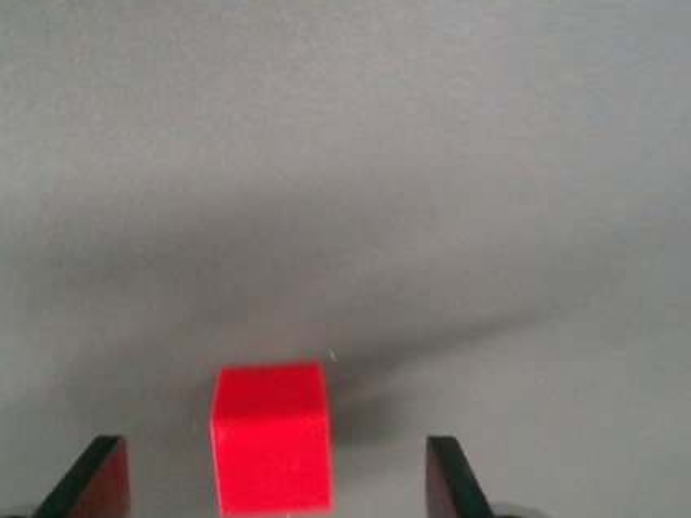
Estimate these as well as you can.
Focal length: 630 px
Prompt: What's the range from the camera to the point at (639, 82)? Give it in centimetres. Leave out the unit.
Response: 19.3

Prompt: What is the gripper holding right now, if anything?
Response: Nothing

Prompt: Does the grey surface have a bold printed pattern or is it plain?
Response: Plain, with soft shadows

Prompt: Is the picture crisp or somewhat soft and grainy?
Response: Somewhat soft and grainy

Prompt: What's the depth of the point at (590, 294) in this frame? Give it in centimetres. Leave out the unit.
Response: 21.1

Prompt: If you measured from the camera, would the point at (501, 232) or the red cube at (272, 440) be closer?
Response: red cube at (272, 440)

